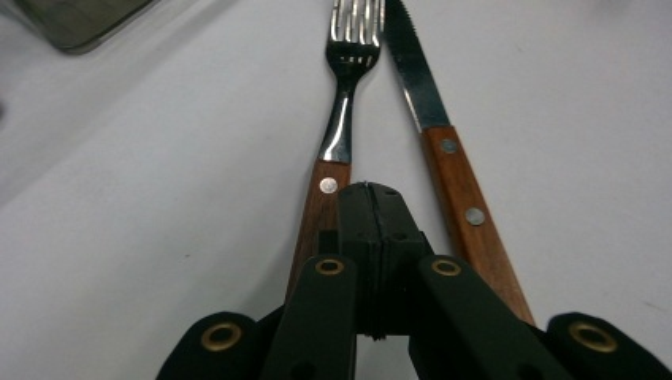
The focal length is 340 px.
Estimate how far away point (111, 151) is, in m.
0.126
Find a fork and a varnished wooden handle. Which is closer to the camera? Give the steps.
Fork: at (355, 27), depth ≈ 15.5 cm
Varnished wooden handle: at (473, 230), depth ≈ 10.6 cm
Depths: 10.6 < 15.5
Closer to the camera: varnished wooden handle
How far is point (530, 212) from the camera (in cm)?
12.0
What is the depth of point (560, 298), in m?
0.108
